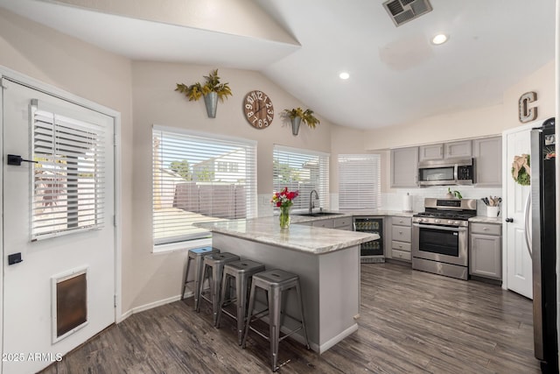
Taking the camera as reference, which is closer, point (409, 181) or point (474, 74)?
point (474, 74)

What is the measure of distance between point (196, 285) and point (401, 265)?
11.9 feet

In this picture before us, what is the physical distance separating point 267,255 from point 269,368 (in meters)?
0.99

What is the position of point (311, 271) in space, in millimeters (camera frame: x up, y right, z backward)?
(-738, 278, -2352)

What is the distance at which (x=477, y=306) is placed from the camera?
315 cm

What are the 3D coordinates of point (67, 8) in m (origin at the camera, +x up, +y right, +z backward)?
(1.31, -1.56, -1.99)

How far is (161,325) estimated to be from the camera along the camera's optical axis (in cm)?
275

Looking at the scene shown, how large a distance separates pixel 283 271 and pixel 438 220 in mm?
3144

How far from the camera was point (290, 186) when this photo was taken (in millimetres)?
4801

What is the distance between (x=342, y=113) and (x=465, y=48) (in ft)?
7.18

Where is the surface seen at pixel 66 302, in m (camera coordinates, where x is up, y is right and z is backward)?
(-0.99, -1.83, -2.32)

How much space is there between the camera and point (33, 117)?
2053mm

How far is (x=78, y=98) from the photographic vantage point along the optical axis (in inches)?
94.8

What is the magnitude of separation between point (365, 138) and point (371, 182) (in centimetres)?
93

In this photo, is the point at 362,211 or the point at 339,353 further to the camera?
the point at 362,211

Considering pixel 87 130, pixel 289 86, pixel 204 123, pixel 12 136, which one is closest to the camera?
pixel 12 136

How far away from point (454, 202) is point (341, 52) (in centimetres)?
331

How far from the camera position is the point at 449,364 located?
2100 mm

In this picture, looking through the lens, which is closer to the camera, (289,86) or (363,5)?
(363,5)

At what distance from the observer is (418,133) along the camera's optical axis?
4898 millimetres

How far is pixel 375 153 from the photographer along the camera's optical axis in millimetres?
5723

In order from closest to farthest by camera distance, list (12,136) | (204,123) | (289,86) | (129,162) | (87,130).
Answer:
(12,136) → (87,130) → (129,162) → (204,123) → (289,86)

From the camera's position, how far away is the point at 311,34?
10.1 feet
